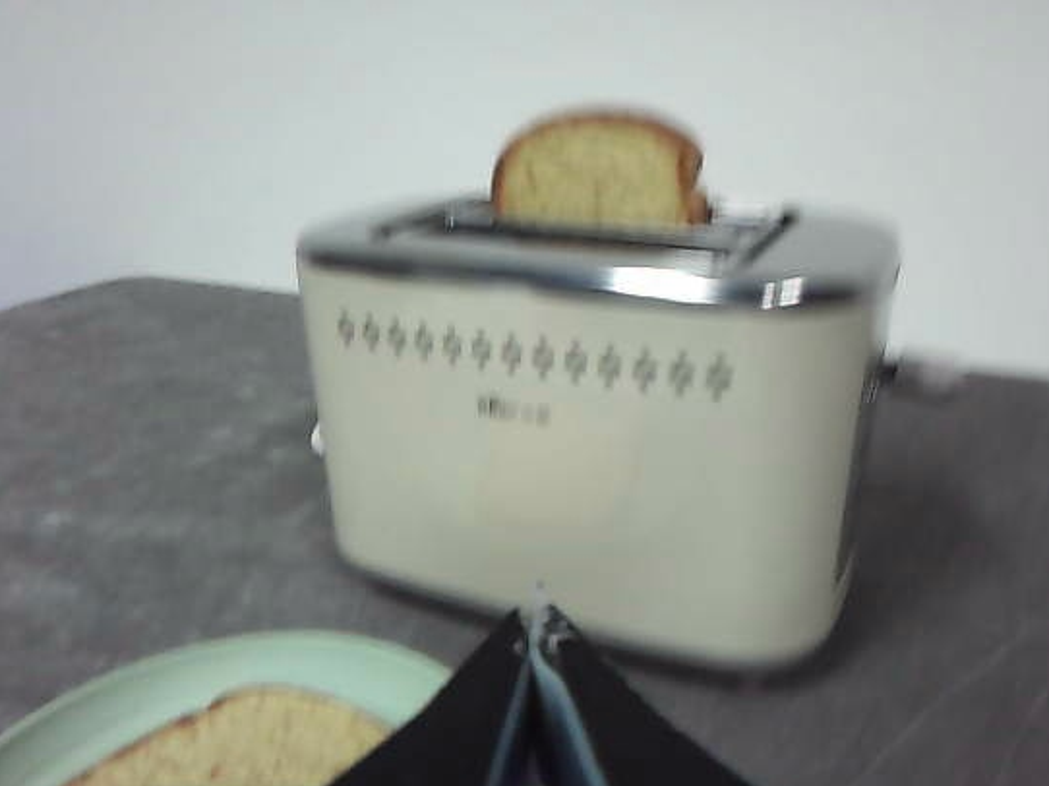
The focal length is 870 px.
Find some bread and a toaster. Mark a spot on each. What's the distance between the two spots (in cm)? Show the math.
Bread: at (595, 165), depth ≈ 36.0 cm
Toaster: at (612, 417), depth ≈ 32.6 cm
Gap in the image plane ≈ 10.6 cm
Depth gap = 36.0 - 32.6 = 3.4 cm
Straight-line distance = sqrt(gap in the image plane^2 + depth gap^2) = sqrt(10.6^2 + 3.4^2) = 11.1 cm
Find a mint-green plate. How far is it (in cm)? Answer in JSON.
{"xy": [386, 678], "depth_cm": 36.8}
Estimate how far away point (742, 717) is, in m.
0.355
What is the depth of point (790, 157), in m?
0.666
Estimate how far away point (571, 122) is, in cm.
35.8
